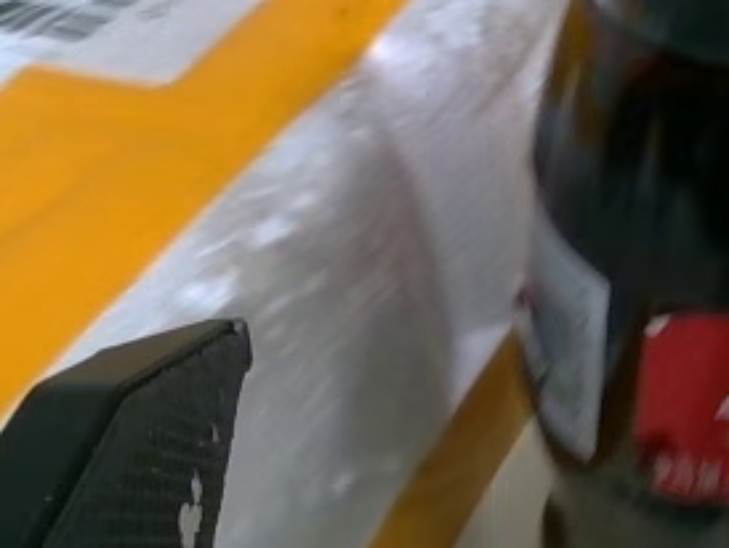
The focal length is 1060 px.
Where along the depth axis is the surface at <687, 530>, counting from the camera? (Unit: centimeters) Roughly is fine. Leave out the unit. 15
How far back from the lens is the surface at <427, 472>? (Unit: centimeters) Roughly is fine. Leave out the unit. 20
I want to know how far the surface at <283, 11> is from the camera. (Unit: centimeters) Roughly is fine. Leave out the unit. 18
